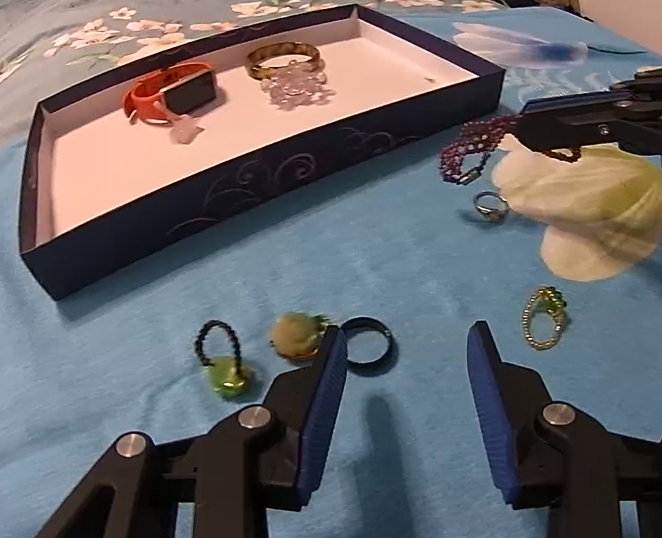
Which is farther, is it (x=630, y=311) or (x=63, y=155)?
(x=63, y=155)

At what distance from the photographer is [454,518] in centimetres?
11.2

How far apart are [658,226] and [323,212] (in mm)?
183

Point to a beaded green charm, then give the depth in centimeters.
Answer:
(223, 366), 14.6 centimeters

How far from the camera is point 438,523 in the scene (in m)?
0.11

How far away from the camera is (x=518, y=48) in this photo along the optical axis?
1.089 ft

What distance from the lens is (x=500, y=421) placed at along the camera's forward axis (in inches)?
3.07

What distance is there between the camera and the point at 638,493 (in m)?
0.06

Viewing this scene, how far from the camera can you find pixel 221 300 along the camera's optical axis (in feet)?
0.57

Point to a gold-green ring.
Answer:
(544,311)

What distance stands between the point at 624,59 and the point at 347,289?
0.42 metres

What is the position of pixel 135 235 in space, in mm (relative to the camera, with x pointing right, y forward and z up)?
(-90, 179, 13)

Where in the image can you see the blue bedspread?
[58,404]

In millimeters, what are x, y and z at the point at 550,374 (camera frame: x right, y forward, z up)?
(80, 140, -41)

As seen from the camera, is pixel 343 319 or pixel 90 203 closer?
pixel 343 319

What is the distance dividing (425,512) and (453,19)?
453mm

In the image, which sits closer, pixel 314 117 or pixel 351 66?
pixel 314 117

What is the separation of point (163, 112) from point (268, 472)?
242 millimetres

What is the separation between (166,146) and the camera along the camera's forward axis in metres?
0.25

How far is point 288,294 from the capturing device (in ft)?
0.57

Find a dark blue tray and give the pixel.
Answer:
[265,180]

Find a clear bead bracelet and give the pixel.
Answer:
(296, 87)

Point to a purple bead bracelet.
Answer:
[468, 152]
